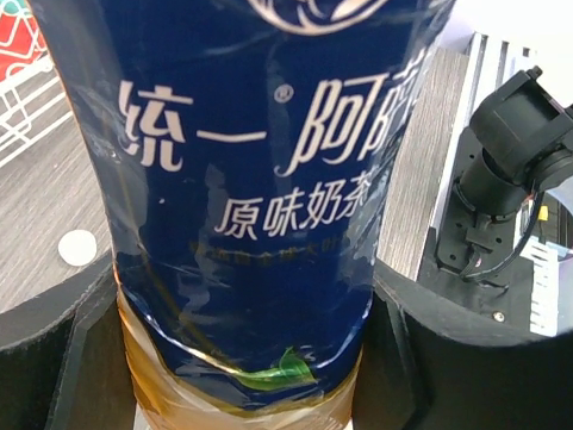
Comparing point (170, 347) and point (144, 194), the more distant object is point (170, 347).
Point (166, 290) has a depth from the camera of 0.09 m.
The actual distance between point (144, 194) and point (166, 290) is close to 0.02 m.
Seen from the camera, point (213, 307) lies at a depth of 0.09 m.
